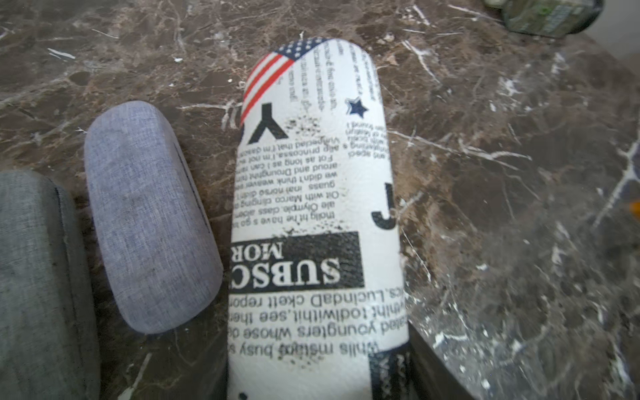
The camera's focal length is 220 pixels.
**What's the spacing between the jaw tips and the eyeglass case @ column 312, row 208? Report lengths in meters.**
The distance separating the eyeglass case @ column 312, row 208 from the fingertips is 0.052 meters.

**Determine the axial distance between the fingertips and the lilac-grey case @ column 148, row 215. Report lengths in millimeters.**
Measured along the approach axis, the fingertips are short of the lilac-grey case @ column 148, row 215 by 61 millimeters.

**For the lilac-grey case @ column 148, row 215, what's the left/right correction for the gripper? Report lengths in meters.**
The side-to-side move that centers the gripper on the lilac-grey case @ column 148, row 215 is 0.107 meters left.

